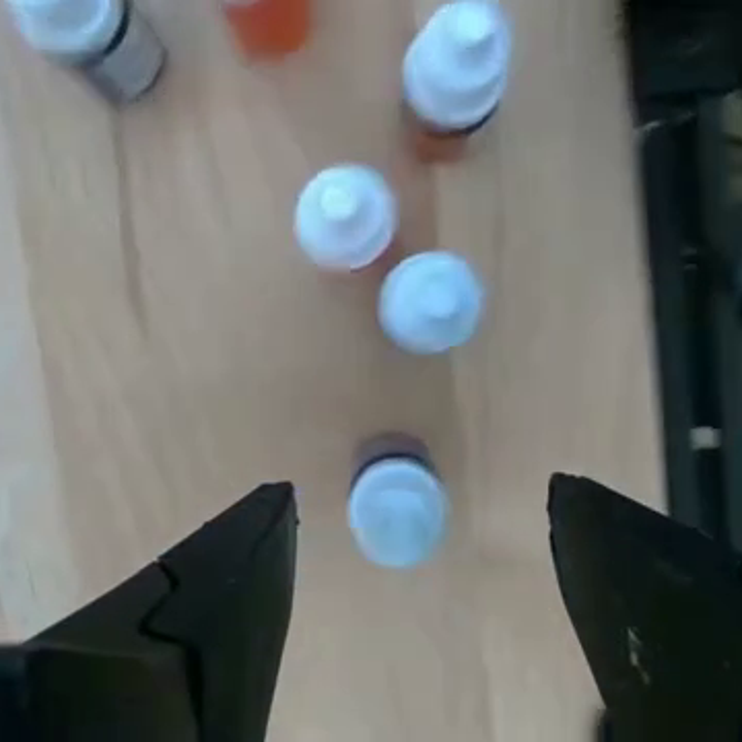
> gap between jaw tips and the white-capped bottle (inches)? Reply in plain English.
The separation between the fingertips and the white-capped bottle measures 0.2 in.
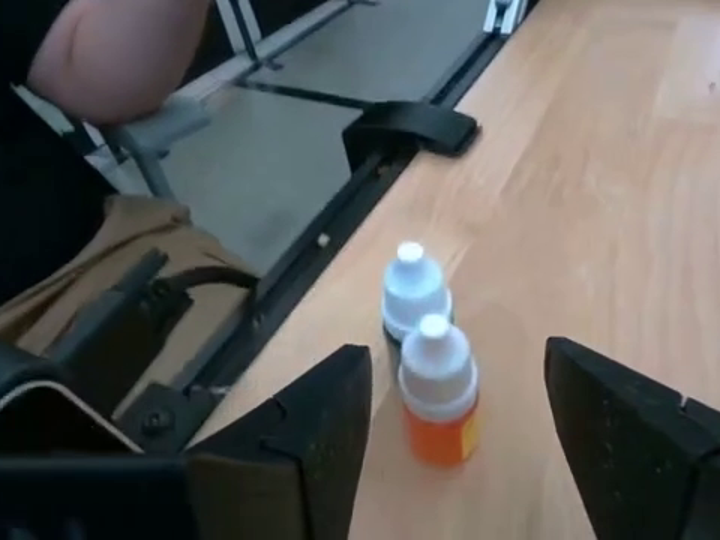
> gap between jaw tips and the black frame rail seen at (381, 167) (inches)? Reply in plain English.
The separation between the fingertips and the black frame rail seen at (381, 167) measures 5.2 in.
